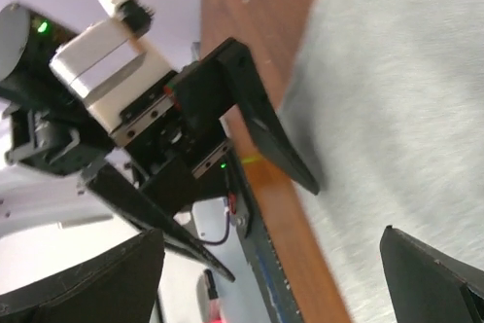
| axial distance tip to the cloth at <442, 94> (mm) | 67 |
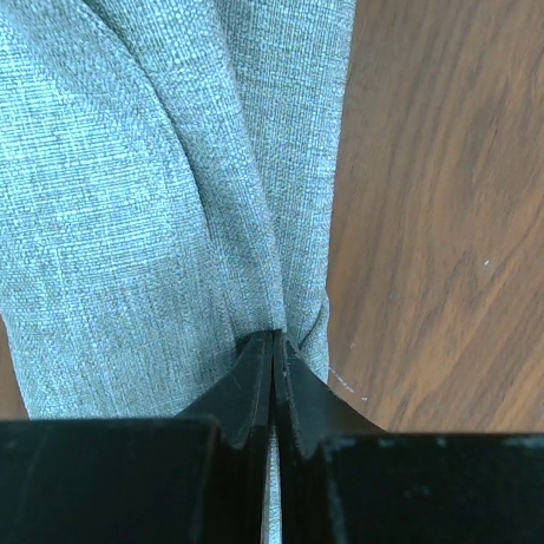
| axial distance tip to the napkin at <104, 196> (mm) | 8 |
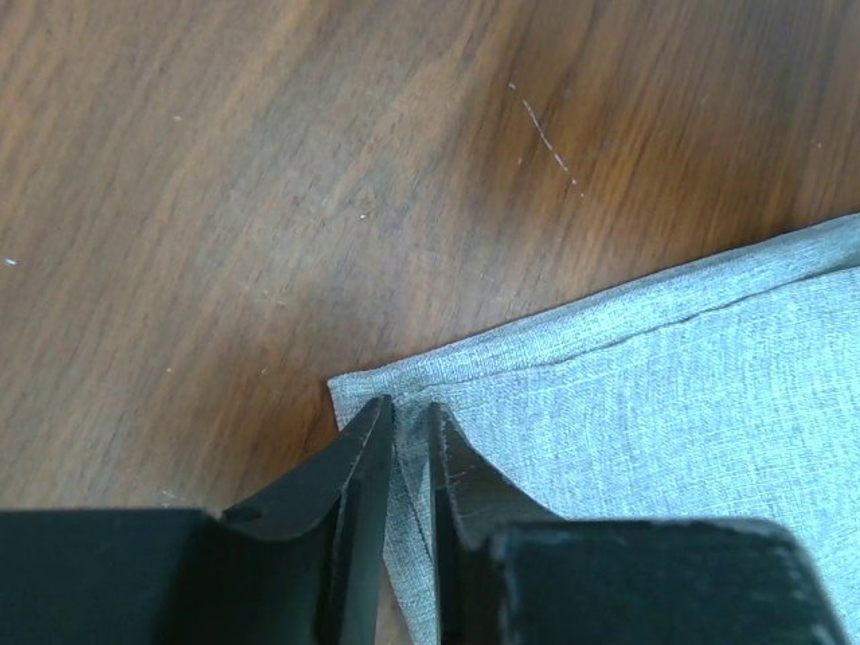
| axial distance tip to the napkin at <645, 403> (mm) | 16 |
